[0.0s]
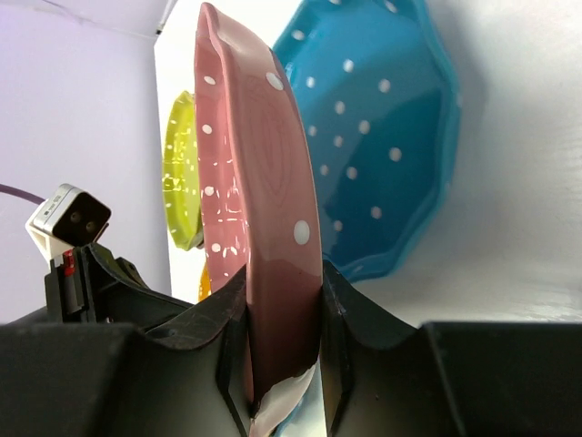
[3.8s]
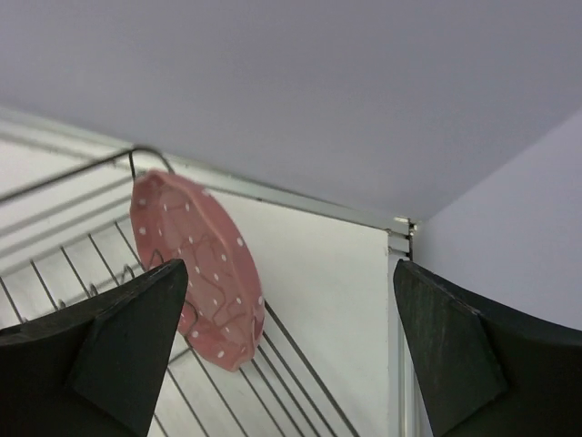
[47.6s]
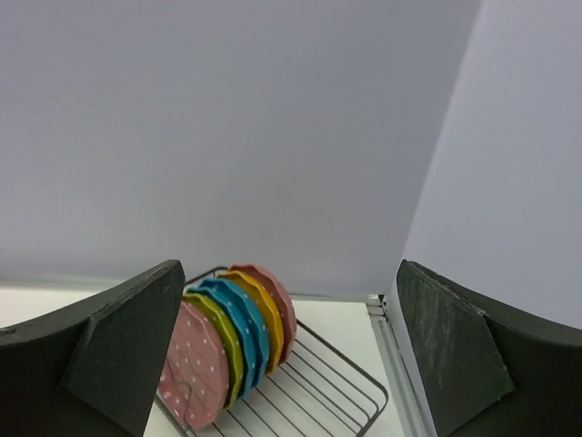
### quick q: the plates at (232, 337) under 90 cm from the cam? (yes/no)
Yes

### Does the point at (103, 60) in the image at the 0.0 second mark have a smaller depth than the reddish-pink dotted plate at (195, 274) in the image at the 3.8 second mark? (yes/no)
No

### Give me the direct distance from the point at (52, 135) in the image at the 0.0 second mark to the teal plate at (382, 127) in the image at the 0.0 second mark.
Approximately 62.4 cm

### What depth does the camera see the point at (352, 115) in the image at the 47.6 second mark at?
Approximately 63.1 cm

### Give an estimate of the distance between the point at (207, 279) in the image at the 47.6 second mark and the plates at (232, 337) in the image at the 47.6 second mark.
Approximately 12.5 cm

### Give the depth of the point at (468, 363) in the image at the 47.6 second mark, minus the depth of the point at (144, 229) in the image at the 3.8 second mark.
-27.6 cm

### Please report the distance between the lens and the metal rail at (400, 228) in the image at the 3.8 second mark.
Approximately 55.6 cm

